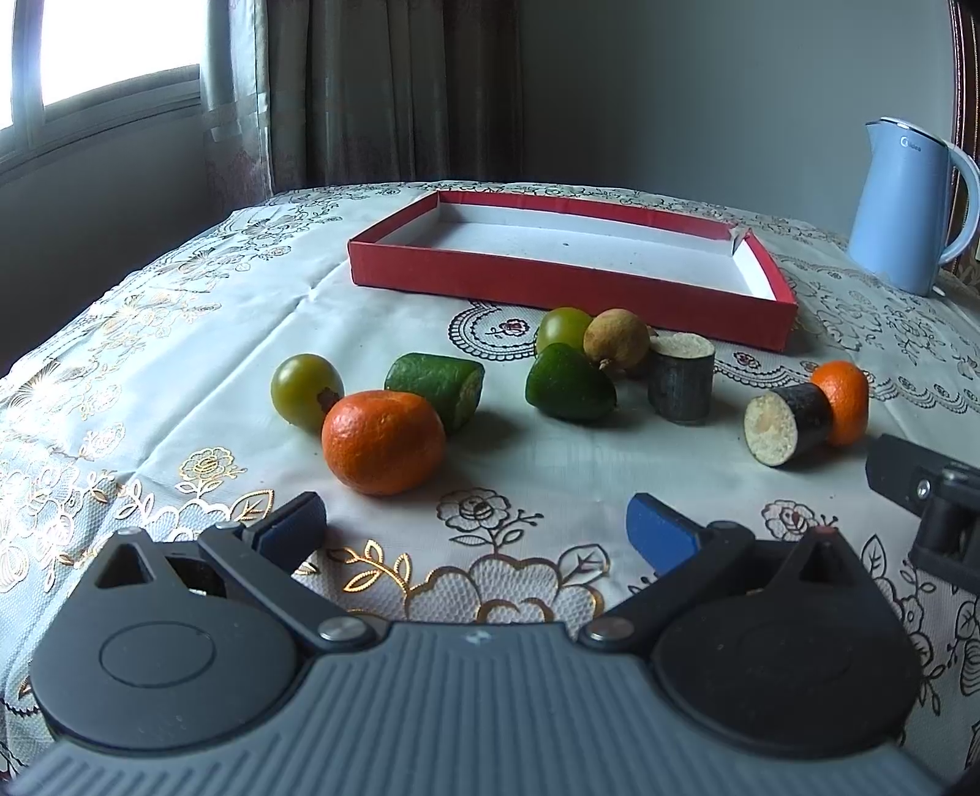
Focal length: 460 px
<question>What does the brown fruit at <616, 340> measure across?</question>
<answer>3.0 centimeters</answer>
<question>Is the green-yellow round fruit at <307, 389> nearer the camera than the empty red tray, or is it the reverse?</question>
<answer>The green-yellow round fruit</answer>
